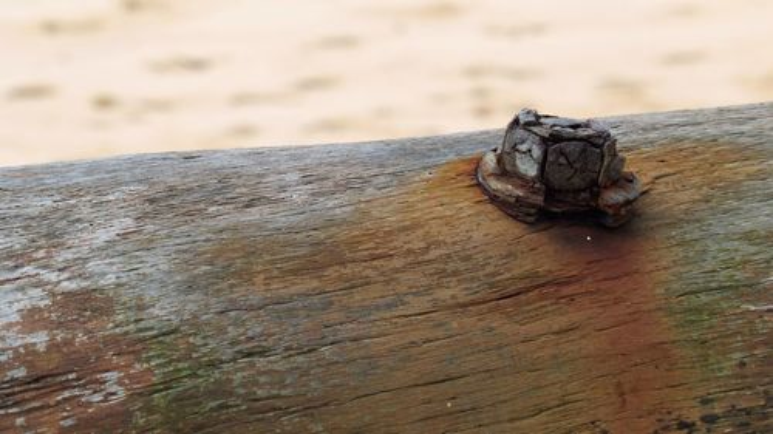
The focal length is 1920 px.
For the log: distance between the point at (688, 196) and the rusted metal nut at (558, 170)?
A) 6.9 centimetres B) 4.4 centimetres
B)
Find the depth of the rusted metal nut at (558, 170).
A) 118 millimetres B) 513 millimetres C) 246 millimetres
B)
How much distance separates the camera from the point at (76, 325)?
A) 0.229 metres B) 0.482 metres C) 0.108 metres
B)
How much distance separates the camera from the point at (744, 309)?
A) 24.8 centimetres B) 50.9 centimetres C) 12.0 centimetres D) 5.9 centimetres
B)
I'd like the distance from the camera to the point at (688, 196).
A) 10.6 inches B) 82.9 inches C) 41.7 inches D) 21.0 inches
D)
